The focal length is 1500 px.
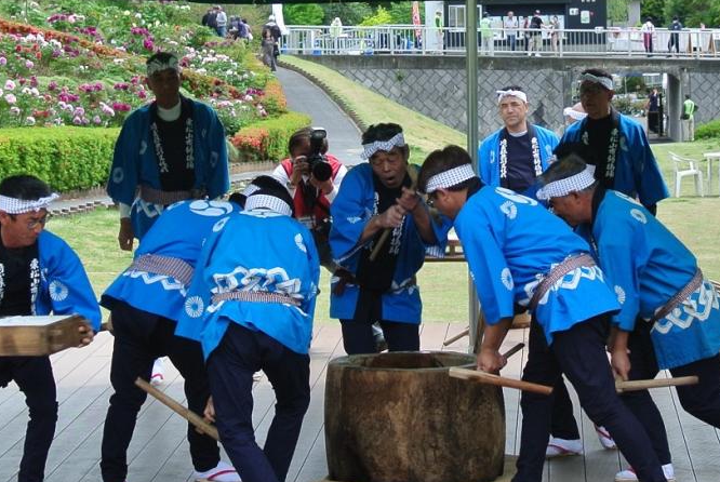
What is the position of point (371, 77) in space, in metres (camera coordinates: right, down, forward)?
(0.31, -4.48, 41.05)

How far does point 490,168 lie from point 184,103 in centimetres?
166

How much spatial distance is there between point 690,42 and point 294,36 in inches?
442

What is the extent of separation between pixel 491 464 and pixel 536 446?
43 cm

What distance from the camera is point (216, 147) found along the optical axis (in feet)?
26.0

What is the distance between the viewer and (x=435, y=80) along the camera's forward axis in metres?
40.6

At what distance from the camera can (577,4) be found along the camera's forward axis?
51075 millimetres

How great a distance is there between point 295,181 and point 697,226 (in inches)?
468

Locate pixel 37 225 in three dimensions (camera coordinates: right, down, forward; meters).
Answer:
(-1.19, -0.06, 5.51)

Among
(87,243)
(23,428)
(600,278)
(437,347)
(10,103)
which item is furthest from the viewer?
(10,103)

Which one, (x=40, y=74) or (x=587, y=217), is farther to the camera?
(x=40, y=74)

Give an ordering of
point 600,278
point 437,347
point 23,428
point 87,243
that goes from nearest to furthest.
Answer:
point 600,278
point 23,428
point 437,347
point 87,243

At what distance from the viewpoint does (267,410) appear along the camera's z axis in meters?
7.83

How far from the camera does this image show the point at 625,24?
6203cm

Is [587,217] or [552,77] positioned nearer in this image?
[587,217]

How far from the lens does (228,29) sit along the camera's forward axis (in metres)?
35.0

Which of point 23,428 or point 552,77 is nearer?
point 23,428

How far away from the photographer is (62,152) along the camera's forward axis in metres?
20.1

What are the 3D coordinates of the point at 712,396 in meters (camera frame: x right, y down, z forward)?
(1.39, 0.61, 5.90)

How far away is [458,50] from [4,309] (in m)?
36.4

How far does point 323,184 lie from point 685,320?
2426mm

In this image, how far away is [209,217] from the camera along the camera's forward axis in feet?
19.2

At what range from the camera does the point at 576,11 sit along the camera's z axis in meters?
50.4
